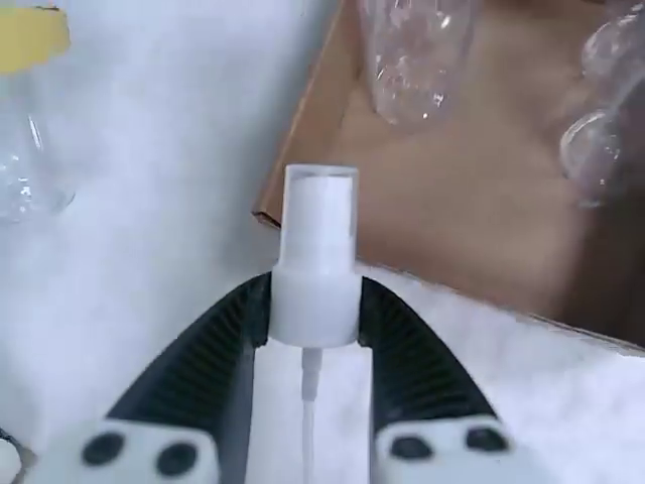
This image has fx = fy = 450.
[request] Please report the distance between the lens and the surface at [403, 375]. (Unit: inches) No need to be exact. Tell me briefly.
[reply] Seen from the camera, the surface at [403, 375] lies at a depth of 4 in.
[request] Please report the distance between the lens and the surface at [461, 239]. (Unit: inches) No need to be exact. Tell me briefly.
[reply] Seen from the camera, the surface at [461, 239] lies at a depth of 9 in.
[request] Please report the distance between the lens and the surface at [514, 243]. (Unit: inches) No need to be exact. Tell me briefly.
[reply] Seen from the camera, the surface at [514, 243] lies at a depth of 9 in.
[request] Please report the distance between the lens and the surface at [287, 405]. (Unit: inches) No need to be exact. Tell me briefly.
[reply] Seen from the camera, the surface at [287, 405] lies at a depth of 8 in.
[request] Please report the distance between the lens and the surface at [545, 115]. (Unit: inches) No need to be exact. Tell me briefly.
[reply] Seen from the camera, the surface at [545, 115] lies at a depth of 9 in.
[request] Please report the distance between the lens and the surface at [38, 187]. (Unit: inches) No need to be exact. Tell me briefly.
[reply] Seen from the camera, the surface at [38, 187] lies at a depth of 10 in.
[request] Give the depth of the surface at [540, 305] relative to the camera. (Unit: inches) No need to be exact. Tell me briefly.
[reply] The estimated depth of the surface at [540, 305] from the camera is 8 in.
[request] Q: distance between the surface at [540, 305] and the surface at [461, 239], in inches? No need to be exact. Tell me briefly.
[reply] The surface at [540, 305] and the surface at [461, 239] are 2 in apart.
